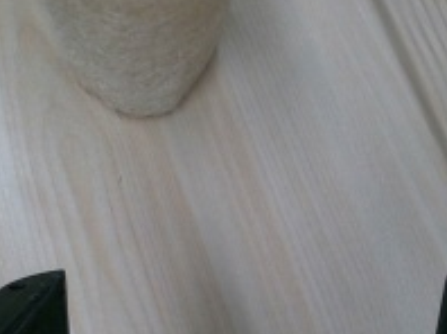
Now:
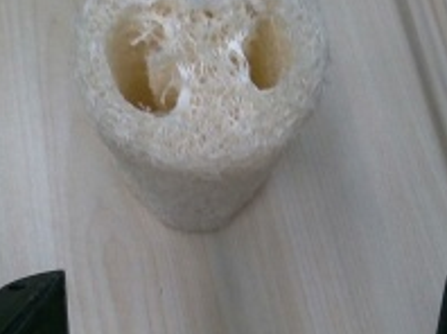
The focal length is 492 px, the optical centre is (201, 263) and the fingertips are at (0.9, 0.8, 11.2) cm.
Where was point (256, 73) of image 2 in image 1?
out of view
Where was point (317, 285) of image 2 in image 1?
[280, 169]
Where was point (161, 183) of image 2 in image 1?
[102, 31]
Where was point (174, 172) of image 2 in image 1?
[109, 0]
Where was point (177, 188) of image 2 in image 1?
[118, 36]
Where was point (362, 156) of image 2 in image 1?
[305, 33]
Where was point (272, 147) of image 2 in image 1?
out of view
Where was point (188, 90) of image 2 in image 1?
out of view
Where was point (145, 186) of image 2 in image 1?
[89, 53]
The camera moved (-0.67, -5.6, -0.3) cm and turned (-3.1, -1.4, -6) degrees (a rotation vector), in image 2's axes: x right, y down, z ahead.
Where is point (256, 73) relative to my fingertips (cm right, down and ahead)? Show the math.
Match in image 1: out of view, so can't triangulate
Estimated depth ≈ 12.2 cm
Right of the camera = (x − centre x) × depth / focal length = (256 − 201) × 12.2 / 492 = 1.4 cm
Down from the camera = (y − centre y) × depth / focal length = (73 − 263) × 12.2 / 492 = -4.7 cm
Offset = (right, down, depth) − fingertips = (1.4, -4.7, 12.2) − (0.9, 0.8, 11.2) = (0.5, -5.5, 1.0) cm
Would closing now pinch that exact spot? no
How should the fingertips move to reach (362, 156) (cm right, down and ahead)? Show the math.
Match in image 1: (305, 33)
Lens distortion: small
Corrected for the turn = (305, 33) rotated by (3.1, 1.4, 6) degrees = (346, 12)
Disparity in y = 12 − 156 = -144 px
Pixels from centre = 12 − 263 = -251 px
Depth = (focal length × move down − pixels from centre × move ahead) / disparity = (492 × (-5.6) − (-251) × (-0.3)) / (-144) = (-2755.2 − 75.3) / (-144) = -2830.5 / (-144) = 19.7 cm
Right of the camera = (x − centre x) × depth / focal length = (362 − 201) × 19.7 / 492 = 6.4 cm
Down from the camera = (y − centre y) × depth / focal length = (156 − 263) × 19.7 / 492 = -4.3 cm
Offset = (right, down, depth) − fingertips = (6.4, -4.3, 19.7) − (0.9, 0.8, 11.2) = (5.5, -5.1, 8.5) cm
Would closing now pinch that exact spot? no
